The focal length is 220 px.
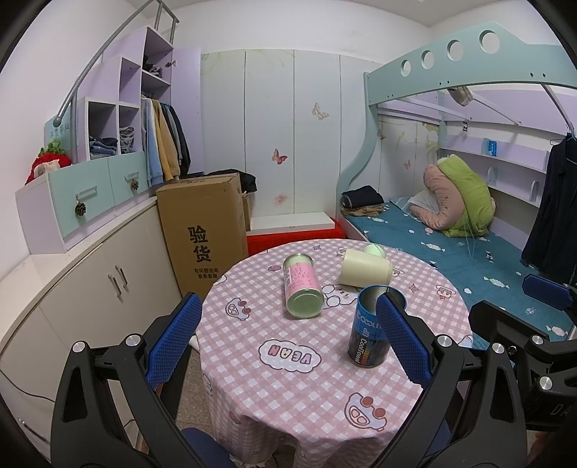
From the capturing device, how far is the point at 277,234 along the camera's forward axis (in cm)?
154.8

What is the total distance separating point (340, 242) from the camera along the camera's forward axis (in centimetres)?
65.7

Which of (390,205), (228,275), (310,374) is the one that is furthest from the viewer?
(390,205)

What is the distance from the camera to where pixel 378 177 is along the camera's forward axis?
6.061ft

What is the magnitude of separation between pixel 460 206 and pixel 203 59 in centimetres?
225.0

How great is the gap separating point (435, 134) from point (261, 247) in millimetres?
2011

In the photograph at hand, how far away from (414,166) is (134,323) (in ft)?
7.915

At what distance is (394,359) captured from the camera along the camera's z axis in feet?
0.882

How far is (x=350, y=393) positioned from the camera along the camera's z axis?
229mm

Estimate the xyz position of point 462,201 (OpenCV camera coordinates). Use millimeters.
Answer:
(1211, -208, 1183)

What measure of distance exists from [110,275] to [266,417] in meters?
0.761

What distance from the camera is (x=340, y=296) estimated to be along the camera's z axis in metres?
0.430

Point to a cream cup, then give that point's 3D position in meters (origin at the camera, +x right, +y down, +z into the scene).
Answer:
(364, 272), at (0.149, 0.080, 0.415)

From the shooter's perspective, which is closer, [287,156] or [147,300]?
[147,300]

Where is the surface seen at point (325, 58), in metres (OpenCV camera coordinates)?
(0.304, -1.442, 1.413)

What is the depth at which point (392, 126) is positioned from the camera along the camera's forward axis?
1675 millimetres

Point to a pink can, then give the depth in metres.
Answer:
(302, 285), 0.364 metres

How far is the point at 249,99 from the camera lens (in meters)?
1.495

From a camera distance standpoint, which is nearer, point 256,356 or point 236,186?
point 256,356
